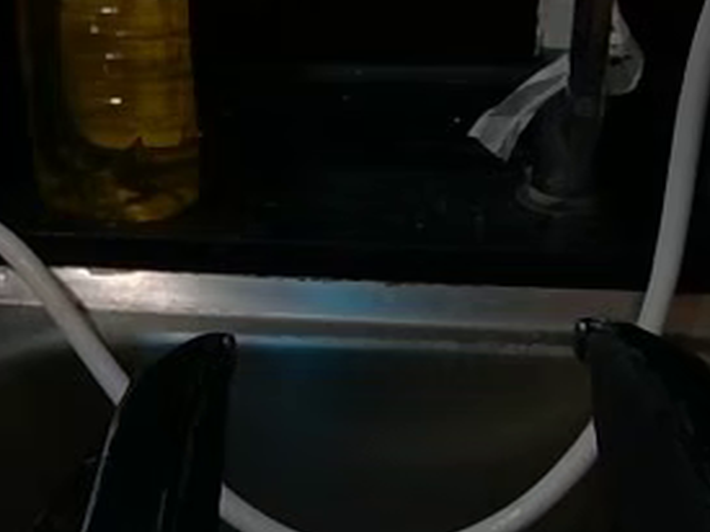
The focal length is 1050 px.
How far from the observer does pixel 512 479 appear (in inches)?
17.58

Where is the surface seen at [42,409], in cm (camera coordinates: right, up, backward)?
(-13.0, -5.9, -43.0)

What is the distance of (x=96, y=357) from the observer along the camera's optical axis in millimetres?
429

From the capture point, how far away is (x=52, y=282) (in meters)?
0.441

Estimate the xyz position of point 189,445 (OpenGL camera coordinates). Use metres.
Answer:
(-0.014, -0.014, -0.085)

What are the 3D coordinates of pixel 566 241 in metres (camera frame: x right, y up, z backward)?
(0.091, 0.011, -0.448)

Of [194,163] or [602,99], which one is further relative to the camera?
[194,163]

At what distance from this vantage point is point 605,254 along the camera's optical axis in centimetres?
43.9

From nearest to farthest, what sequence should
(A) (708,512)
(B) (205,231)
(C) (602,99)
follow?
1. (A) (708,512)
2. (C) (602,99)
3. (B) (205,231)

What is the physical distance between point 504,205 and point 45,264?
0.688 ft

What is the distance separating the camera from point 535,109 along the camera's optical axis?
1.371 feet

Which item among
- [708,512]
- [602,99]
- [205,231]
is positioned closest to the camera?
[708,512]

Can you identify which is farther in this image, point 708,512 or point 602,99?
point 602,99

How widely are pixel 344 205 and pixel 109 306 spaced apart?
0.117 meters

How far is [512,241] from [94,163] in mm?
195

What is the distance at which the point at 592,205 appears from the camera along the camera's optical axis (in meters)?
0.465

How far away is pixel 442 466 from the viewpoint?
17.67 inches

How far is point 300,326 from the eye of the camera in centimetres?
43.9

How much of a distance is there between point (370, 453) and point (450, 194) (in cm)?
12.7

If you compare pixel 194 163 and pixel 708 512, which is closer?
pixel 708 512

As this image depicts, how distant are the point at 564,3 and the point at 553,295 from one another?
0.121 metres

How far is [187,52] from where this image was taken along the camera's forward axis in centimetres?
45.3

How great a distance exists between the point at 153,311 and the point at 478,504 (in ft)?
0.535
